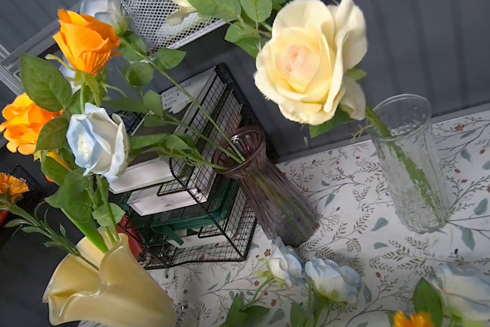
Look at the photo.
[request] What's the distance to the large bluish-white rose at (98, 134) from the camera position? Give it in mm. A rough figure will do. Spell it out.
[reply] three hundred forty-three millimetres
[request] width of the large bluish-white rose at (98, 134)? Give it in mm. A rough figure will do. Spell it out.
[reply] seventy-six millimetres
